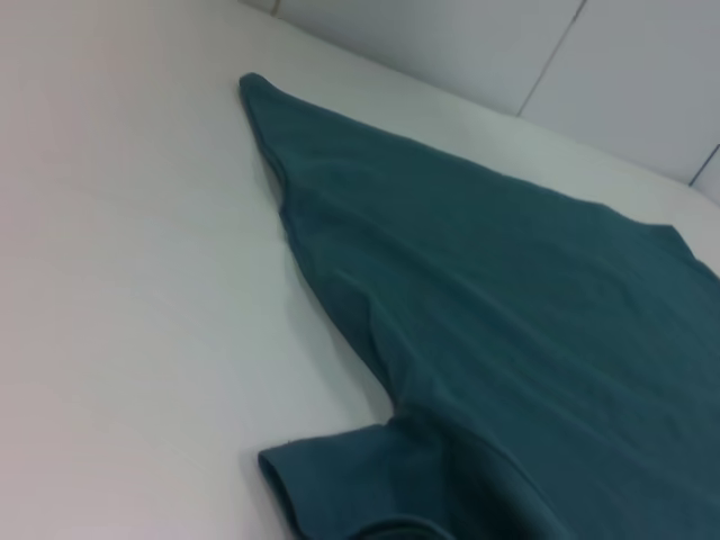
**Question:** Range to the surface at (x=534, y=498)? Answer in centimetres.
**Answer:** 28.3 centimetres.

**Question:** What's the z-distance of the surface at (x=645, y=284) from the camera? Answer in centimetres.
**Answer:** 62.1 centimetres.

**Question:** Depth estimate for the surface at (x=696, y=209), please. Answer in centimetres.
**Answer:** 104.9 centimetres.

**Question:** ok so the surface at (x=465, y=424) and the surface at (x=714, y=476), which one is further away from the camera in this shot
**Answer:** The surface at (x=714, y=476).

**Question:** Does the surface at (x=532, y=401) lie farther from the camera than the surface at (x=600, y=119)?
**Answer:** Nope.

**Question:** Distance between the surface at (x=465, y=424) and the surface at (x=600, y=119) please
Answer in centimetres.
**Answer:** 90.5 centimetres.

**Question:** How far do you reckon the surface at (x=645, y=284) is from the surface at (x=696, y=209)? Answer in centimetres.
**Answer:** 51.2 centimetres.

